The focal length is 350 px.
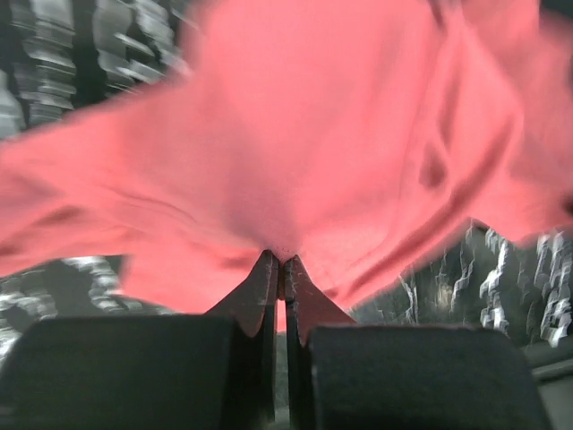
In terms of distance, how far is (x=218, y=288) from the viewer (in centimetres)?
24.7

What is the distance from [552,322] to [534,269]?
60 millimetres

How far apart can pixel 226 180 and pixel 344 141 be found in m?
0.08

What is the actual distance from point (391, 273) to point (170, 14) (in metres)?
0.25

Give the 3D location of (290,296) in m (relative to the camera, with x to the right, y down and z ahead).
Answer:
(0.001, 0.022, 0.098)

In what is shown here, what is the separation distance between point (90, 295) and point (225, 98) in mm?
194

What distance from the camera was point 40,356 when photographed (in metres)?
0.03

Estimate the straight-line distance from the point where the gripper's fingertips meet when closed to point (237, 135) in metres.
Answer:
0.10

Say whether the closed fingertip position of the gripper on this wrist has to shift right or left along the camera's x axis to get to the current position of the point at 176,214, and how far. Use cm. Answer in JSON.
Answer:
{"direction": "left", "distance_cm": 6.9}

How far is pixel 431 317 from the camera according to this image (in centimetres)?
31.5

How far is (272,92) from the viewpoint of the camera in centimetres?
21.0

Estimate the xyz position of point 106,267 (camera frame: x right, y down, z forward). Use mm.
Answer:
(-145, 39, 277)

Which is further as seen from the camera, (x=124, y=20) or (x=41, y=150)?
(x=124, y=20)

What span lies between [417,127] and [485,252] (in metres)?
0.15

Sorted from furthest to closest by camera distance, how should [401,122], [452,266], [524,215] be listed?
[452,266] > [524,215] > [401,122]

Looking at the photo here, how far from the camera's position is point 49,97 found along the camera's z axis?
0.835ft

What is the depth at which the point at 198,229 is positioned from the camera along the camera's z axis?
22.8 centimetres

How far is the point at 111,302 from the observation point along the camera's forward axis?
0.28m

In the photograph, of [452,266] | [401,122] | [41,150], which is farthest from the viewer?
[452,266]

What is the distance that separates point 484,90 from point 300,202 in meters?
0.16

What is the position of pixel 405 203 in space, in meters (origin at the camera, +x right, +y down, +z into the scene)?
(0.081, -0.010, 0.241)

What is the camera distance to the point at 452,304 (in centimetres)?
31.5

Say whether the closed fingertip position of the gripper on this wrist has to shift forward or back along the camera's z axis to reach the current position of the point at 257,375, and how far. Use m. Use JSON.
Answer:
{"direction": "back", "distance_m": 0.097}

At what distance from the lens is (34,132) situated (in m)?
0.26

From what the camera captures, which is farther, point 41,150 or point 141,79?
point 141,79

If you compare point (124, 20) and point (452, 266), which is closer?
point (124, 20)

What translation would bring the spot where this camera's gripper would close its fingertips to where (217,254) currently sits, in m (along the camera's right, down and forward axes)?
(-0.046, 0.006, 0.089)
